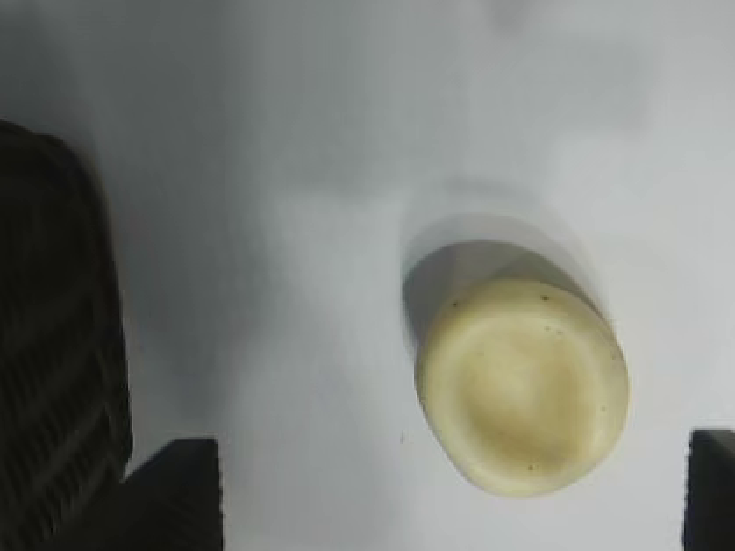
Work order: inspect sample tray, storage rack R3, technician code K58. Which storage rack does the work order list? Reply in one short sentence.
The work order lists storage rack R3.
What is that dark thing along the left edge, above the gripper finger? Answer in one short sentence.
It looks like part of a dark, ribbed or woven container, possibly a basket.
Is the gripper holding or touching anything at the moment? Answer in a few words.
No, nothing.
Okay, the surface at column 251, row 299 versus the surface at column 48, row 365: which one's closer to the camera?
surface at column 48, row 365
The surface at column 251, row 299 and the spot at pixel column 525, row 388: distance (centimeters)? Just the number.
9.2
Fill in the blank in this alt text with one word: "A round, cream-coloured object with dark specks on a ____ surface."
White
